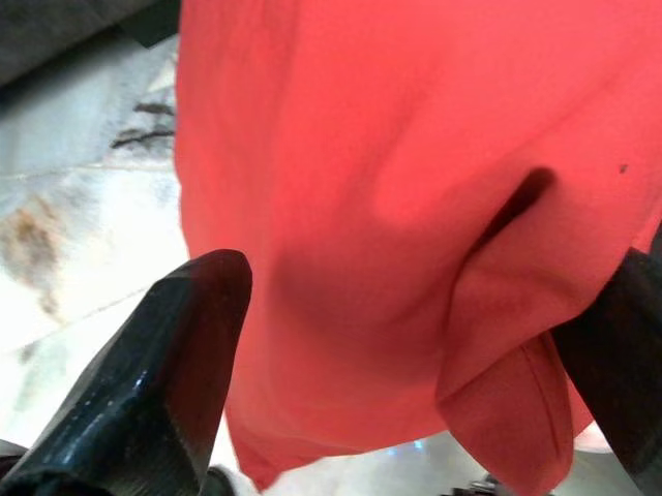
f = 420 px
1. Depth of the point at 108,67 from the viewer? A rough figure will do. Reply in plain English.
Measured from the camera, the point at 108,67 is 31 in away.
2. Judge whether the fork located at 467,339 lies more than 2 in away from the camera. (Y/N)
There isn't a fork in this view.
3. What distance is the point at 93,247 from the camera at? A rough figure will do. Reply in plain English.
The point at 93,247 is at a depth of 26 in.
